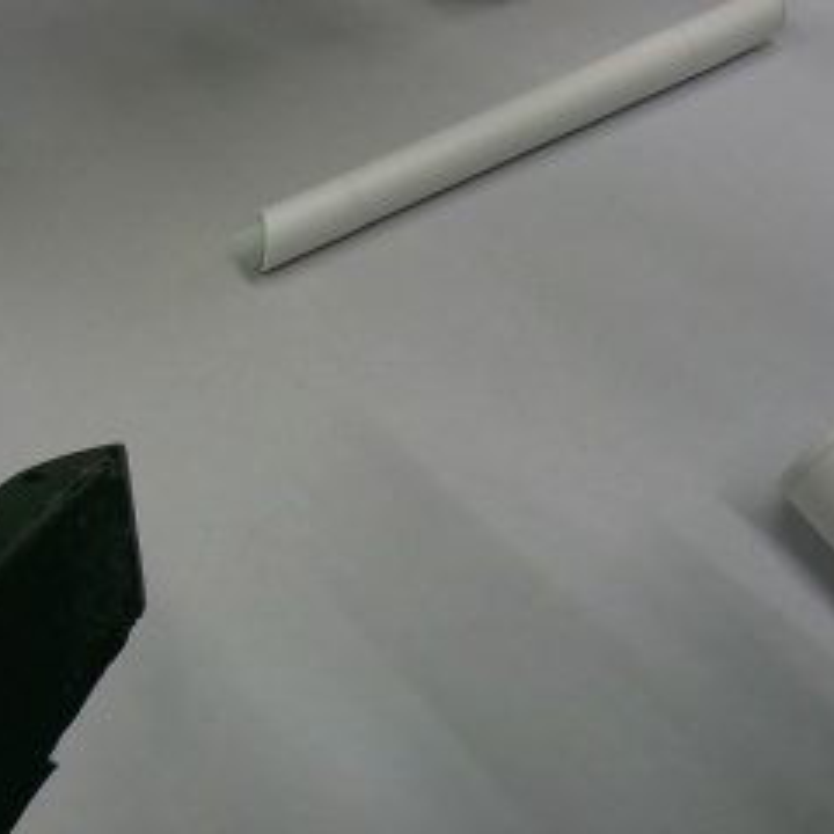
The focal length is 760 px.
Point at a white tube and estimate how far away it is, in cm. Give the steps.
Pixel: (516, 133)
Edges: (498, 105), (521, 156)
Apparent size = √((521 − 498)² + (156 − 105)²) = 56 px
Real size ≈ 1.3 cm
Distance from the camera = focal length × real size ÷ apparent size = 760 × 1.3 ÷ 56 = 17.6 cm
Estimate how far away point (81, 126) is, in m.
0.212
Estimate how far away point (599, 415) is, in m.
0.145
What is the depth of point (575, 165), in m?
0.180
